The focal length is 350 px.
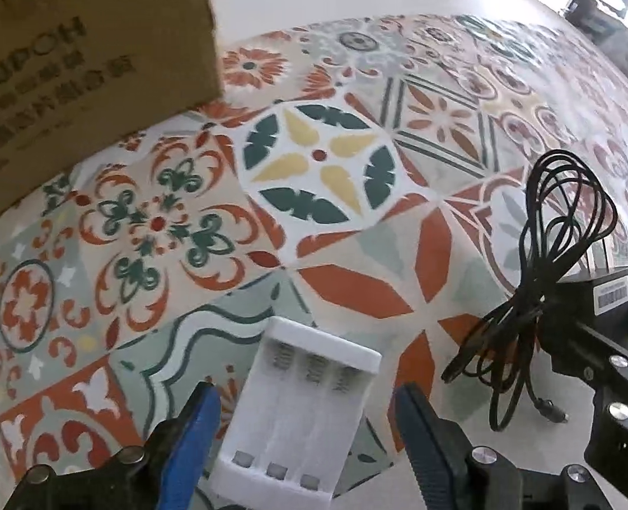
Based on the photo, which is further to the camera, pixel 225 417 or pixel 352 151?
pixel 352 151

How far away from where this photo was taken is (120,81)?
0.481 feet

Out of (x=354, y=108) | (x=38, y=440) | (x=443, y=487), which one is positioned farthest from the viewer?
(x=354, y=108)

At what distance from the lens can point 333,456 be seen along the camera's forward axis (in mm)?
113

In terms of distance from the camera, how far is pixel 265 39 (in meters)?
0.232

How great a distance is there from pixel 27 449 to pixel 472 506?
194 millimetres

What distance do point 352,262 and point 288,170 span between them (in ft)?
0.197

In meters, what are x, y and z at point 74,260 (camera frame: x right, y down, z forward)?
(-0.125, -0.001, 0.149)

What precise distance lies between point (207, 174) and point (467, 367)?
0.527ft

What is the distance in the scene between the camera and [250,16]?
251 mm

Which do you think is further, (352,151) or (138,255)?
(352,151)

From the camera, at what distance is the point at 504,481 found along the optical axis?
0.056 meters

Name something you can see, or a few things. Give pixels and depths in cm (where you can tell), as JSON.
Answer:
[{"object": "white battery charger", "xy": [297, 419], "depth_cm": 11.9}, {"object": "cardboard box", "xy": [31, 84]}, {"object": "black power adapter", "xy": [605, 302]}, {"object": "patterned tile-print mat", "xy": [322, 156], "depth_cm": 18.2}, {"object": "worktop", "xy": [507, 0]}]

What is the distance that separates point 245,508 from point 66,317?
0.125 meters

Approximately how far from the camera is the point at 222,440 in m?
0.123

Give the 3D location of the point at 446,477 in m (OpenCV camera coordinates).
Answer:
(0.032, 0.051, 0.064)

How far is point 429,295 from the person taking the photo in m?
0.154

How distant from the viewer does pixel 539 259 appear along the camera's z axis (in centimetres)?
11.8
